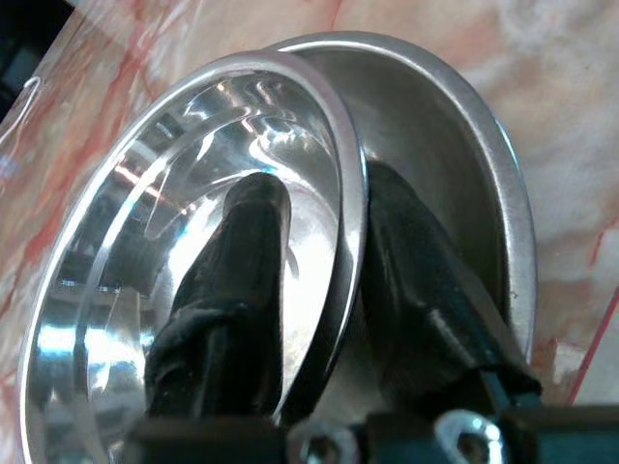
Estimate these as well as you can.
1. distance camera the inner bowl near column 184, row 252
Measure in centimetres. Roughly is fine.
17
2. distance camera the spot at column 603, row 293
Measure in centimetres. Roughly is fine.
10
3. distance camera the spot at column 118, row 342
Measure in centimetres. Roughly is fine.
16
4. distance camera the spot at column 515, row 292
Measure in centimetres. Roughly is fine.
9
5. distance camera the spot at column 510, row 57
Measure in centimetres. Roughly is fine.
14
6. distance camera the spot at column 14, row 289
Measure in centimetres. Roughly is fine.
32
